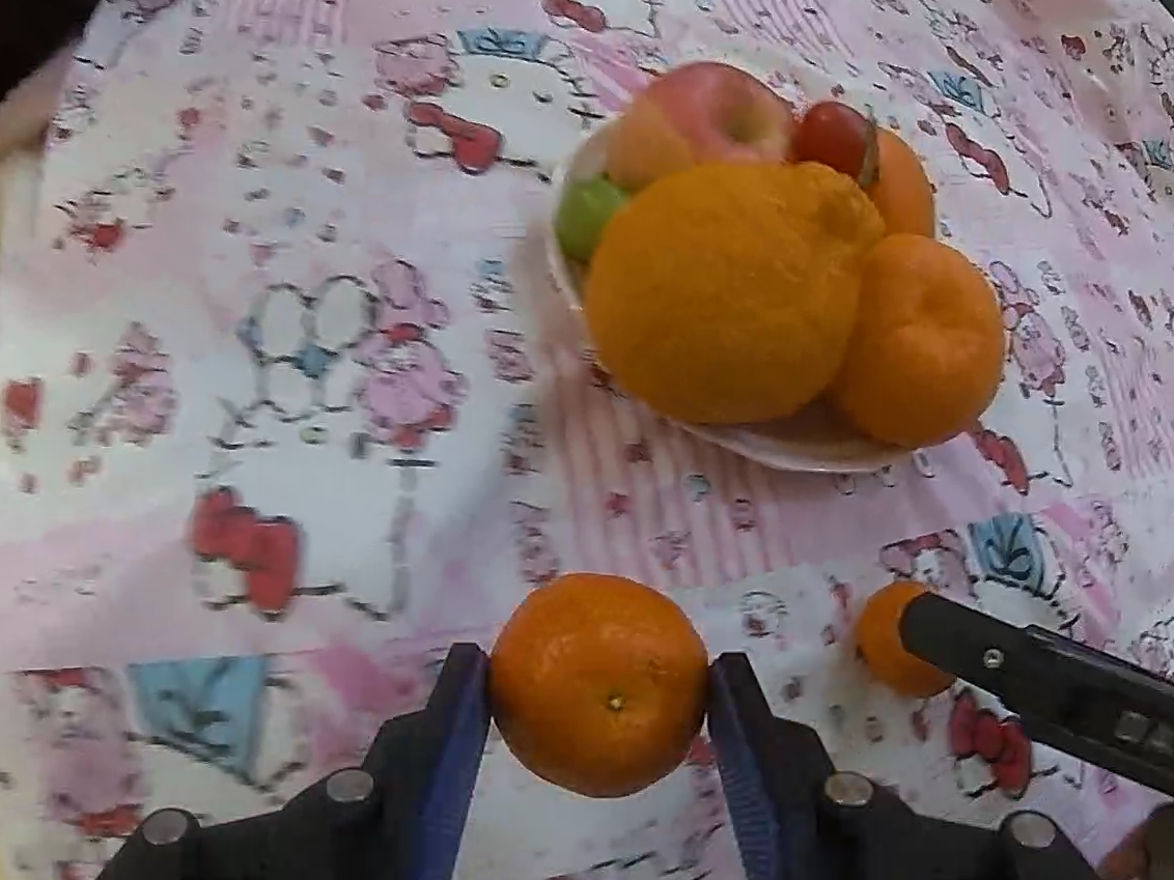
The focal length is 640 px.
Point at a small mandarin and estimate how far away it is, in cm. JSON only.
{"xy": [599, 683], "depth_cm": 11.6}
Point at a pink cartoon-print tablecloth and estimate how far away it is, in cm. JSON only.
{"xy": [302, 422], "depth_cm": 20.9}
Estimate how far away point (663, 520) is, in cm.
22.9
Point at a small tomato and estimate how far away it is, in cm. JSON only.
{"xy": [830, 137], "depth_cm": 20.2}
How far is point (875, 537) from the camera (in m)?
0.25
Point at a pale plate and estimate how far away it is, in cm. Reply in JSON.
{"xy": [809, 448], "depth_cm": 22.8}
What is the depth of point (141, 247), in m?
0.21
